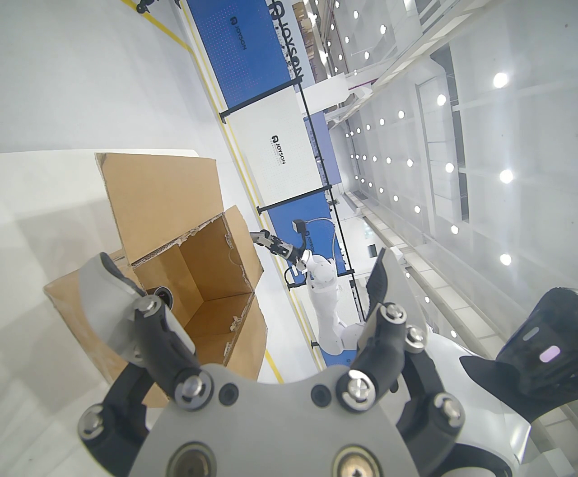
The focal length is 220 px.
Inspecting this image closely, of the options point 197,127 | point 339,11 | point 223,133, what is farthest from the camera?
point 339,11

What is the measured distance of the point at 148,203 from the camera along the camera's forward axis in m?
0.265

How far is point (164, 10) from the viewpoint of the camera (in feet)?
6.814

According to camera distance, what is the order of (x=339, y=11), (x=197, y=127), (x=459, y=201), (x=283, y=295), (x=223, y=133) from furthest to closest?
(x=339, y=11)
(x=459, y=201)
(x=283, y=295)
(x=223, y=133)
(x=197, y=127)

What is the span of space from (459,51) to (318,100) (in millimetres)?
2910

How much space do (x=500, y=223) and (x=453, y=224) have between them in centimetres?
116.7

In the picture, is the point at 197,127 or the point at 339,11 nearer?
the point at 197,127

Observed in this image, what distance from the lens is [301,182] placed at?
9.979 feet

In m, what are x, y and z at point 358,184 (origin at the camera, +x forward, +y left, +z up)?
(7.834, -2.978, 2.087)

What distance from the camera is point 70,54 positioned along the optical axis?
100.0 cm

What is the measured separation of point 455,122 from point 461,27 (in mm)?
1715

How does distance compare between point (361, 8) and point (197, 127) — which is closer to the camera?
point (197, 127)

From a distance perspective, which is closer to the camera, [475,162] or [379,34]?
[475,162]

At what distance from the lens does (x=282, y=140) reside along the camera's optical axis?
2840 mm

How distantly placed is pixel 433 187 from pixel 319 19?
5902 mm

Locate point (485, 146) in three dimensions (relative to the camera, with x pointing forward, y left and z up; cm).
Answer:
(390.9, -405.2, 185.5)

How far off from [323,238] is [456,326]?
4.162m

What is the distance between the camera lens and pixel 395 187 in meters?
7.014

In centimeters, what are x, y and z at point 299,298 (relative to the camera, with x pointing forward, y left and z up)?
(385.7, -41.0, -99.8)

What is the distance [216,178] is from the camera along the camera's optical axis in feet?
1.561

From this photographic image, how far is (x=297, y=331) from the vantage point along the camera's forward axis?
11.822ft

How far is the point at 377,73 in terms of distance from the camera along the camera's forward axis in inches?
205.18

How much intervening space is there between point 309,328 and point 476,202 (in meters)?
4.457
